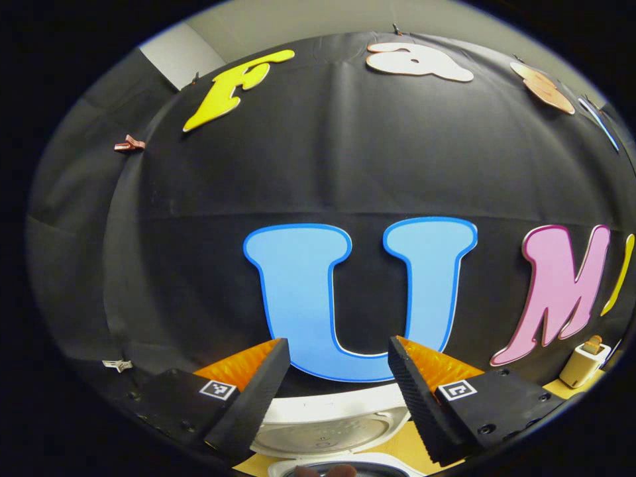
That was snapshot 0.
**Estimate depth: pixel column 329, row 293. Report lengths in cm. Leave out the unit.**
26.2

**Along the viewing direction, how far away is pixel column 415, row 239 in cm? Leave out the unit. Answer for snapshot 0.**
22.9

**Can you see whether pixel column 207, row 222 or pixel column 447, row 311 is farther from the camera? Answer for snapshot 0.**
pixel column 207, row 222

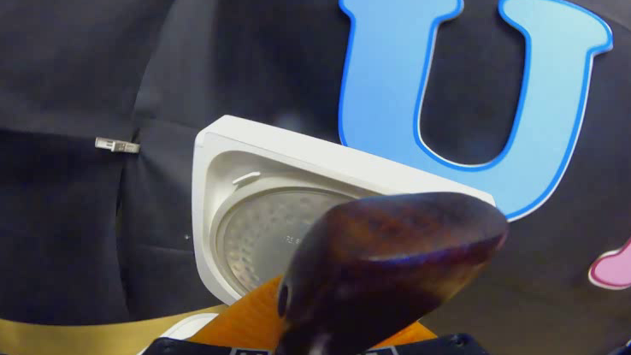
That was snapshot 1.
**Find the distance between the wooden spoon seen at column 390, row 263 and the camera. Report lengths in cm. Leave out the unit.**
4.5

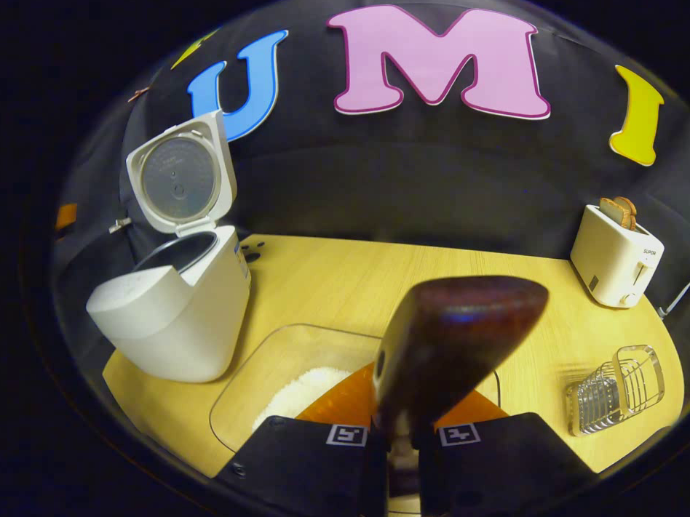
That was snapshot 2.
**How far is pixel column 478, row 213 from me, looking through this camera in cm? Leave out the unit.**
39.8

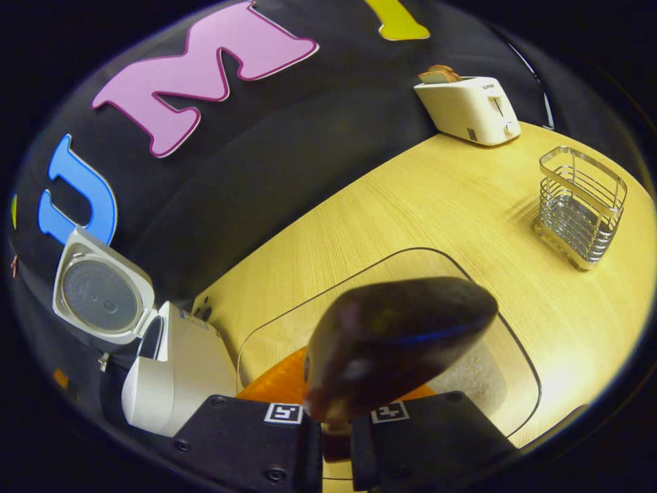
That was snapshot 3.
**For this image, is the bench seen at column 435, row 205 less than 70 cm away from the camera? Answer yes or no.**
yes

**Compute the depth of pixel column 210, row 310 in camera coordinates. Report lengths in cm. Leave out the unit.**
52.0

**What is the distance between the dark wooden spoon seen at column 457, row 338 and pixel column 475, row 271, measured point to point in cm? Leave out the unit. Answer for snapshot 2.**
42.1

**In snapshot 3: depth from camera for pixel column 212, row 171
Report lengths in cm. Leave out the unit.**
34.3

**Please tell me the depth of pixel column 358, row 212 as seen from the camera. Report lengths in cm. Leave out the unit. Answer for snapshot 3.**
42.4

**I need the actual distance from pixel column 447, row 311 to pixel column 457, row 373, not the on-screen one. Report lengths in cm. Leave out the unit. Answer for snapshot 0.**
18.0

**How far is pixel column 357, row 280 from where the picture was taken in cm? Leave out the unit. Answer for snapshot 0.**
25.3

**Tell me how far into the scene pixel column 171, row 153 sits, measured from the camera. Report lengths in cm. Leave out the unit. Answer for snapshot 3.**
27.6

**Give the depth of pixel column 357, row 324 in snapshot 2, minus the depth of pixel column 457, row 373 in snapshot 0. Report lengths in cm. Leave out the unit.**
27.3

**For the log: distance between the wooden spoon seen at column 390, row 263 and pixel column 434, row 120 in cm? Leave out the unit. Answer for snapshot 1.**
26.0

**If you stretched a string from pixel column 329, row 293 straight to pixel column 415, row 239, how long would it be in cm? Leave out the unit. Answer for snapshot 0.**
13.1

